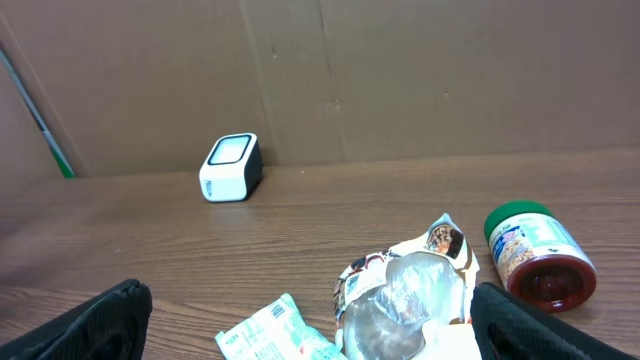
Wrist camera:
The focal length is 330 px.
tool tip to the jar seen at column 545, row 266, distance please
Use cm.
Roughly 24.2 cm.
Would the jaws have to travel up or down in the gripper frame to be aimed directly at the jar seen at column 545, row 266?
Down.
